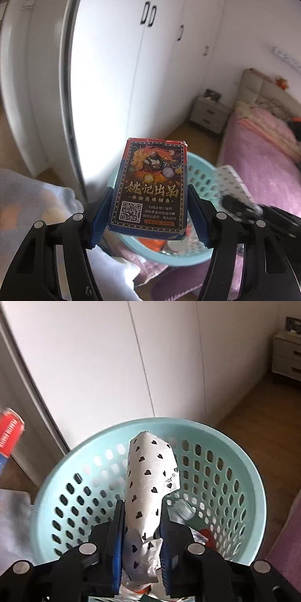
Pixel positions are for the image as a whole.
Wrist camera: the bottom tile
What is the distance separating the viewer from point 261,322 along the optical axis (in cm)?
120.5

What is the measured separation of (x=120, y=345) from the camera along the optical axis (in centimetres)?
58.4

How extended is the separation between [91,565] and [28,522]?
0.956 ft

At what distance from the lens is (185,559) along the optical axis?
7.2cm

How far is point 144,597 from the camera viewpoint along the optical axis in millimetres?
247

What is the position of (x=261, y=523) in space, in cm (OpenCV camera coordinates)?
(10.2, 6.5, 17.1)

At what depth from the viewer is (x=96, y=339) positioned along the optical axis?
517 millimetres

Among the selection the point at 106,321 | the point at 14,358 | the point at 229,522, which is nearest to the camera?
the point at 229,522

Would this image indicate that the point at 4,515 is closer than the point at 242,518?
No

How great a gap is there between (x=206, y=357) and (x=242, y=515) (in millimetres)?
888

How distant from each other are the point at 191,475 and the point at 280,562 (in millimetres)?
257

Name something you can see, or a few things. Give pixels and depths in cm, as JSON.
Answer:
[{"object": "white heart-print wrapper", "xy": [149, 487], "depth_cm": 10.5}, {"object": "basket", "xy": [58, 487], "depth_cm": 26.6}]

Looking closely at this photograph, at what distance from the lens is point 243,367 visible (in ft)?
4.089

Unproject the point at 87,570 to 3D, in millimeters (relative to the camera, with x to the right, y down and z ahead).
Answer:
(-23, 44, 69)

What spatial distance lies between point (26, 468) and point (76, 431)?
0.740 m

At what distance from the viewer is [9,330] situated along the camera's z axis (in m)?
0.347

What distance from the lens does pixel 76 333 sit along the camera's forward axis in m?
0.465

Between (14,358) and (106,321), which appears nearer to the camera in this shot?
(14,358)
